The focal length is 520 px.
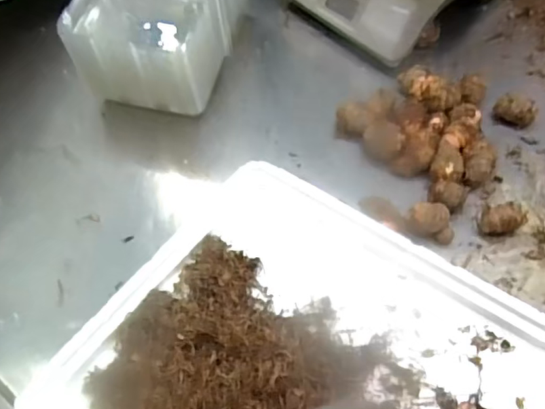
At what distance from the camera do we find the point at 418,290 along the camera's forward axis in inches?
21.47

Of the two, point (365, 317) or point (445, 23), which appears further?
point (445, 23)

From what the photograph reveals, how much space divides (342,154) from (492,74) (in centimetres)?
25.6

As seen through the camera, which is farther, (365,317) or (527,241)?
(527,241)

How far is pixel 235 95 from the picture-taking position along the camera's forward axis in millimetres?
796

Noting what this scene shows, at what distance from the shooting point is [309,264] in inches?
22.53

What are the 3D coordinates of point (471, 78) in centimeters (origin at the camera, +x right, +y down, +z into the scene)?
(26.8, -16.3, 73.0)

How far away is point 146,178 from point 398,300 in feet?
1.175

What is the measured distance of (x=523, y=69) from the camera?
2.547 feet

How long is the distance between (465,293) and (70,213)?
0.479 meters

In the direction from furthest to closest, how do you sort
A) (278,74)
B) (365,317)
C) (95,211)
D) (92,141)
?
(278,74), (92,141), (95,211), (365,317)

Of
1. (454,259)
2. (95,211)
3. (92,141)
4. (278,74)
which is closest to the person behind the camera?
(454,259)

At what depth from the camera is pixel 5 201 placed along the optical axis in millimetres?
674

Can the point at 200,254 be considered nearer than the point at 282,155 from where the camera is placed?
Yes

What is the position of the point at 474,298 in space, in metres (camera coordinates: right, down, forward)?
(0.213, 0.101, 0.535)

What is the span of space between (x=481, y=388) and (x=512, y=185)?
0.911ft

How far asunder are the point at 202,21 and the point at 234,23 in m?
0.126

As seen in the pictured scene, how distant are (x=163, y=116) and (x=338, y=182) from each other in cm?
27.7

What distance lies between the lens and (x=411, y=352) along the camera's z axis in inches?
19.93

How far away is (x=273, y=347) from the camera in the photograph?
47.8 centimetres

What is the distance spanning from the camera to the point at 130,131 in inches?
29.78

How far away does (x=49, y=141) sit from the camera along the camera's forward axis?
0.739 m

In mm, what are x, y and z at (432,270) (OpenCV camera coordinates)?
(173, 74, 553)
